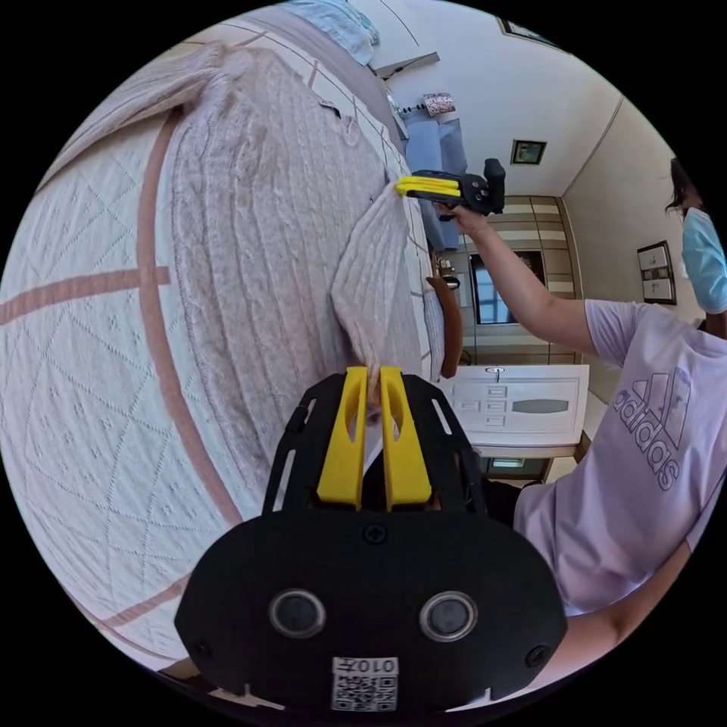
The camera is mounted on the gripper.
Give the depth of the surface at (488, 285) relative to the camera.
2.90m.
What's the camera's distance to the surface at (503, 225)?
About 2.44m from the camera.
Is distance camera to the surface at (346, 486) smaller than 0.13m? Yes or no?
yes
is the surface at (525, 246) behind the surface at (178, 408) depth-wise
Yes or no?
yes
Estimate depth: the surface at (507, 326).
2.93m or so.
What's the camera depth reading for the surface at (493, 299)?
I'd say 2.93m.
